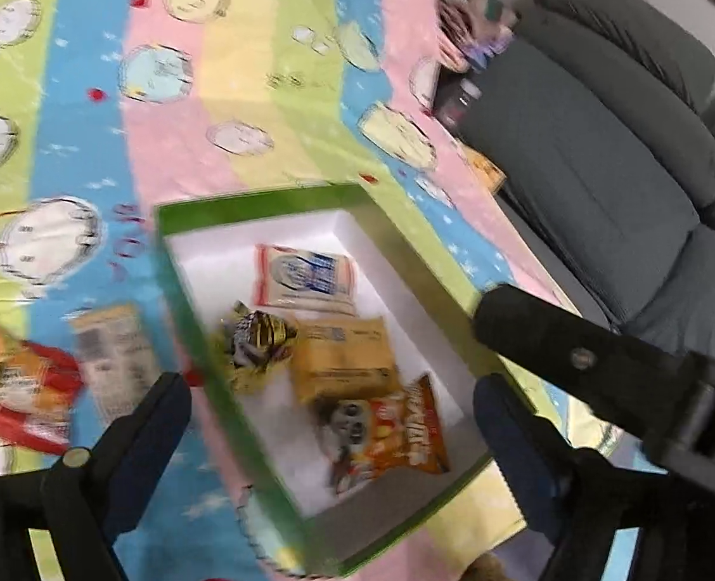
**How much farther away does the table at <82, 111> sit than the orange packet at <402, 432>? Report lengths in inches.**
~4.6 in.

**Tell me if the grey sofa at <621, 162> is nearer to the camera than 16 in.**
No.

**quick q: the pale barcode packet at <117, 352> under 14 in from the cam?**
Yes.

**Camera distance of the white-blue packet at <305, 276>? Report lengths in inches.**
~13.5 in.

